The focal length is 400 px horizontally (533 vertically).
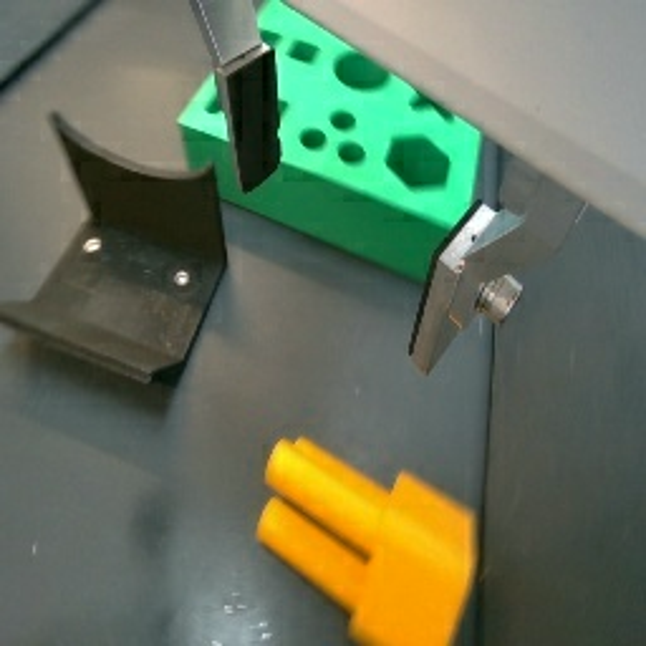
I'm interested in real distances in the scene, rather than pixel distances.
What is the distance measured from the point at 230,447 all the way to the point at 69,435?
0.102 m

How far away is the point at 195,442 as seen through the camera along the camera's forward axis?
24.9 centimetres

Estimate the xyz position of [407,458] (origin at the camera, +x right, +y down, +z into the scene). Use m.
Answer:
(0.059, 0.065, 0.252)

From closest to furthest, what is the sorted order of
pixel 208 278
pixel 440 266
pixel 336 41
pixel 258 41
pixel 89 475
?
pixel 440 266
pixel 258 41
pixel 89 475
pixel 208 278
pixel 336 41

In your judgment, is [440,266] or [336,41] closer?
[440,266]

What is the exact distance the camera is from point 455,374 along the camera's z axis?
0.281 metres

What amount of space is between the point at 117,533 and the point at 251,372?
10.7 centimetres

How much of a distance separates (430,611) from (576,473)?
0.335 ft

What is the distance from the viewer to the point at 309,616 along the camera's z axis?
210 millimetres

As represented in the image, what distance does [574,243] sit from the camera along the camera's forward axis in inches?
10.82

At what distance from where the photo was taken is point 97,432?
0.248 m

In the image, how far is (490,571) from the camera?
216mm

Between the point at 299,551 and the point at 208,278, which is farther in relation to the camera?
the point at 208,278

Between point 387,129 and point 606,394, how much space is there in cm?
20.8

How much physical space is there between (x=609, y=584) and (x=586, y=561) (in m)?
0.011

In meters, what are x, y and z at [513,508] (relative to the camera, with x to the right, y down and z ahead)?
(0.112, 0.079, 0.222)

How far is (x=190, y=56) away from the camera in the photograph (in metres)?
0.441

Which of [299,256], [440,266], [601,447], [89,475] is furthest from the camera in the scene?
[299,256]

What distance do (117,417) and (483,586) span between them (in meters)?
0.233

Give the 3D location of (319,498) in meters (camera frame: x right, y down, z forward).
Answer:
(0.002, 0.064, 0.192)

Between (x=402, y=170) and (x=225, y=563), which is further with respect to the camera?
(x=402, y=170)

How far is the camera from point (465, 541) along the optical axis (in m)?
0.179

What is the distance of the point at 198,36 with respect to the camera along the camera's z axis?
1.512ft
